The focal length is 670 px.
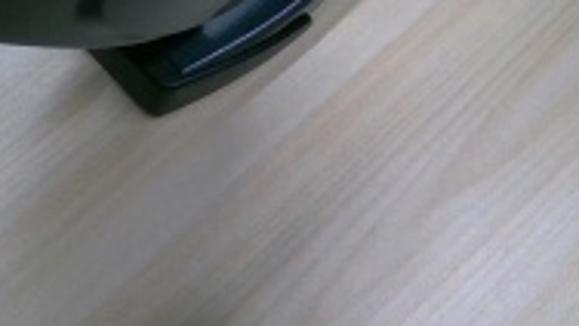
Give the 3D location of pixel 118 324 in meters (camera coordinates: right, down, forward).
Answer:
(-0.040, 0.038, 0.151)

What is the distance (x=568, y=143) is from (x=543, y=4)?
0.141ft

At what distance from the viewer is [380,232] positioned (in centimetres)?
17.6

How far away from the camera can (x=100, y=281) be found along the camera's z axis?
153mm

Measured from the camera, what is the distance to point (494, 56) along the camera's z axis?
0.20 metres

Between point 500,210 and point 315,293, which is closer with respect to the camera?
point 315,293

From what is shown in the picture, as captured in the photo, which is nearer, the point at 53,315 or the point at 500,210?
the point at 53,315

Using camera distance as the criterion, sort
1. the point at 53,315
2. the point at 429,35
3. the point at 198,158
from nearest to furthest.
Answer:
1. the point at 53,315
2. the point at 198,158
3. the point at 429,35

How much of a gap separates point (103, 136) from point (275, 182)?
45mm

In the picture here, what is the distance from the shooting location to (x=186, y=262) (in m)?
0.16

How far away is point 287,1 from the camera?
0.587ft

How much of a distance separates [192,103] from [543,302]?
0.350ft

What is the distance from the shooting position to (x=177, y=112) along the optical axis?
17.1 cm

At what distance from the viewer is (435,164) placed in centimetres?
18.7

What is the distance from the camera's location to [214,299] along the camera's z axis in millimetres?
159

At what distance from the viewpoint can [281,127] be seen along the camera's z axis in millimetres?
178

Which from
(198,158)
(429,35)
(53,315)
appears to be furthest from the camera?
(429,35)

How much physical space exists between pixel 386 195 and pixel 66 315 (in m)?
0.09

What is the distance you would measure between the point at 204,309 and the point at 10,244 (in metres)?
0.05

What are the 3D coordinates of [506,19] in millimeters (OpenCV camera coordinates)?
(62, -41, 207)

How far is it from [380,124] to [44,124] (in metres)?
0.09

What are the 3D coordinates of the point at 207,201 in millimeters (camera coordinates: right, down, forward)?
(-21, 10, 166)

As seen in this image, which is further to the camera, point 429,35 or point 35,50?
point 429,35
